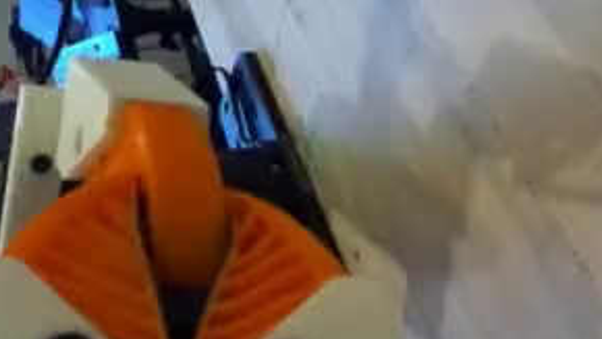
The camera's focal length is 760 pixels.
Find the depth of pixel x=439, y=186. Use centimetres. ~36 centimetres
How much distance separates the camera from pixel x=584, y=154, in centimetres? ~29 centimetres
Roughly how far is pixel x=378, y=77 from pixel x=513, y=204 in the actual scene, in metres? ~0.11 metres
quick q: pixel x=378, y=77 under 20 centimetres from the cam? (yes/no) No
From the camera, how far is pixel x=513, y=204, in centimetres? ~32 centimetres
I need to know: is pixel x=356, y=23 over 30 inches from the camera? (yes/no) No
